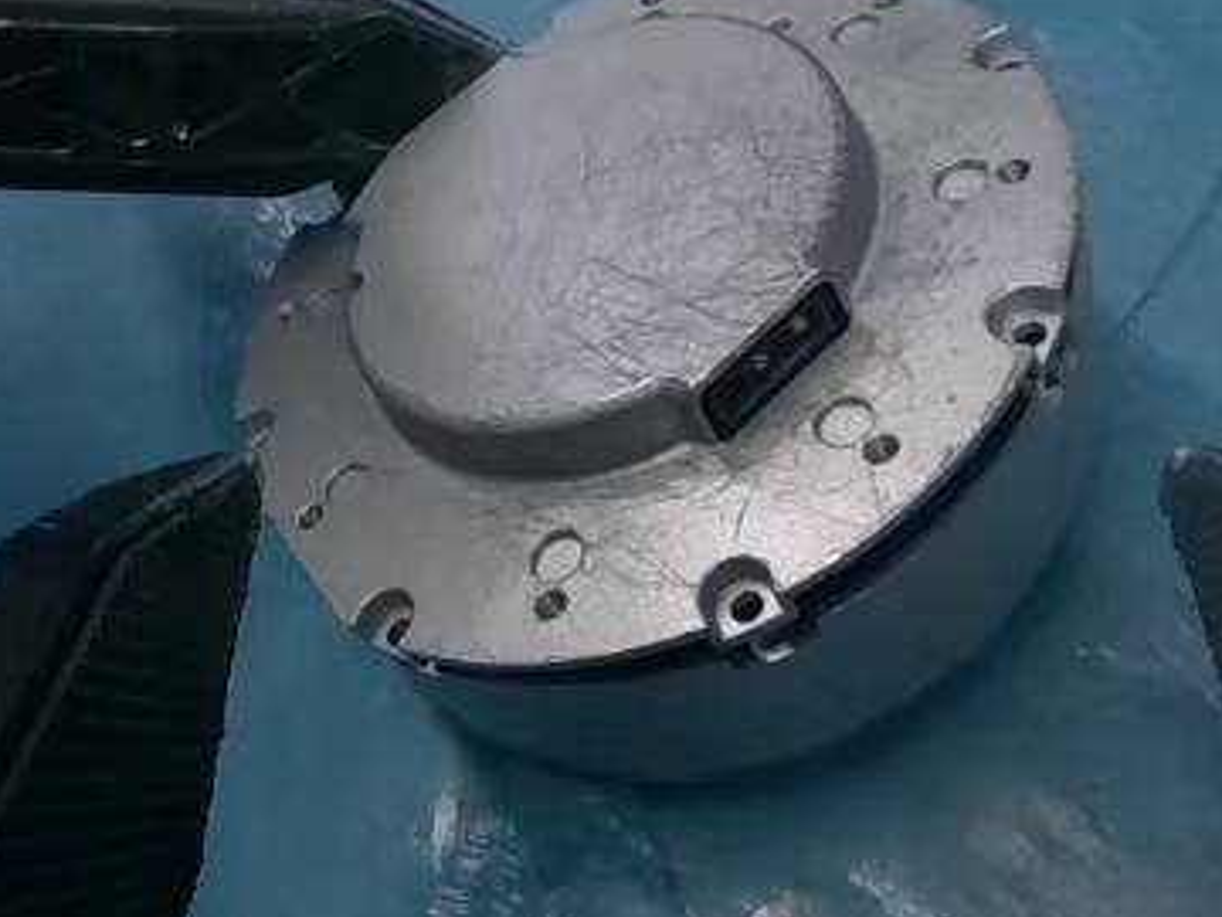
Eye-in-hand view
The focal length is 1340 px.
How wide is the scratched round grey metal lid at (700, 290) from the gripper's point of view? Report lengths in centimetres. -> 8.7 centimetres
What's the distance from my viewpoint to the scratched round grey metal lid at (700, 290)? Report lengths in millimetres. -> 119 millimetres
